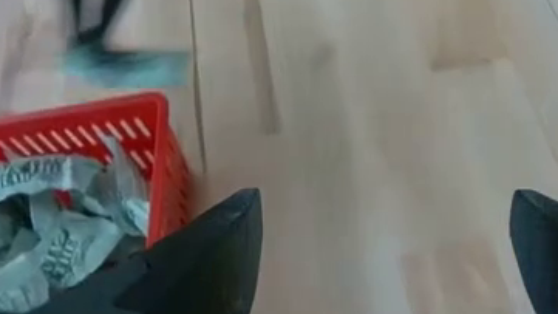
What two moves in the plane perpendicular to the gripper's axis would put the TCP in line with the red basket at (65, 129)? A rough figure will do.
142 mm to the left and 28 mm down.
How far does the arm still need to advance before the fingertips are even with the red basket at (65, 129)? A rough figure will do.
Approximately 123 mm.
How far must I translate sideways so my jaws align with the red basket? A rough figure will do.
142 mm to the left.
